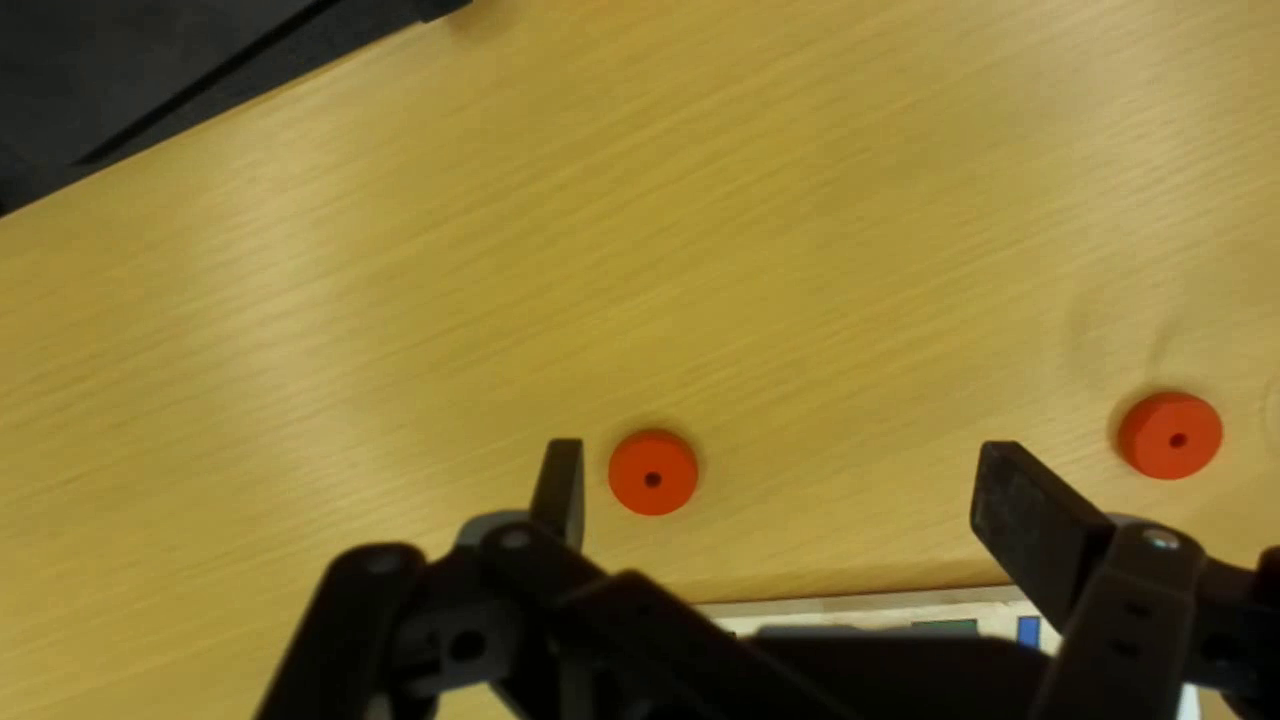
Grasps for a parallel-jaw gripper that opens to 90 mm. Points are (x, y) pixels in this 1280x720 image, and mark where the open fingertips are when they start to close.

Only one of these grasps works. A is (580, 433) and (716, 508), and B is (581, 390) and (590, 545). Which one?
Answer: A

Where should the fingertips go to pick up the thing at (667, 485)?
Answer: [[585, 470], [720, 467]]

